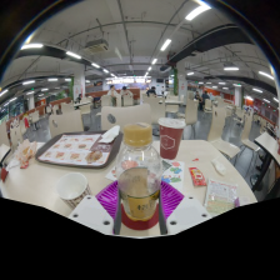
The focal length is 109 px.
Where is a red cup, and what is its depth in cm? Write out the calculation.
Location: (171, 135)
Edge pixels: (160, 138), (180, 138)
Size in pixels = 180 − 160 = 20 px
Real size ≈ 6.3 cm
Distance = focal length × real size / size in pixels = 109 × 6.3 / 20 = 34.3 cm
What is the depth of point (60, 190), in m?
0.167
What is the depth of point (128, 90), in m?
4.350
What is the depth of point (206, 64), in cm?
435.1
